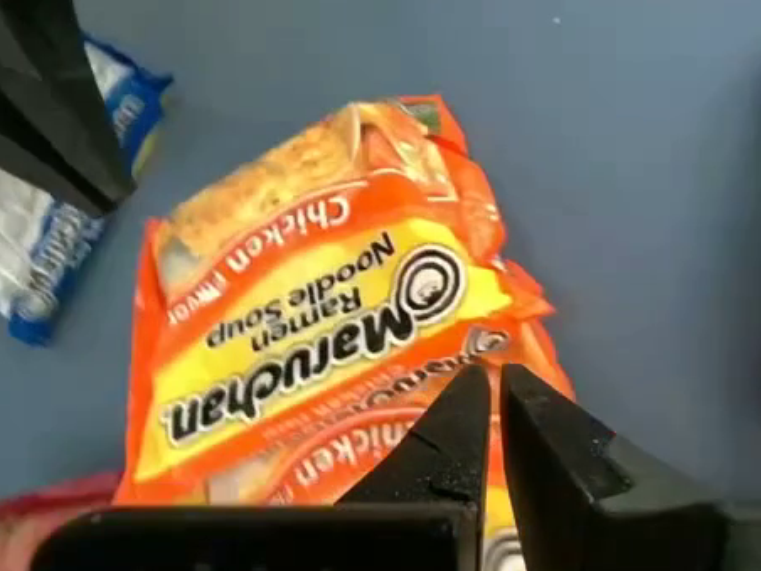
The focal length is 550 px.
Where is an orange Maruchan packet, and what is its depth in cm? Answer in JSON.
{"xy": [329, 287], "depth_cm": 16.5}
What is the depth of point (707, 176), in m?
0.183
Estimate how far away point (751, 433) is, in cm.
17.1
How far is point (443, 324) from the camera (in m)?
0.144
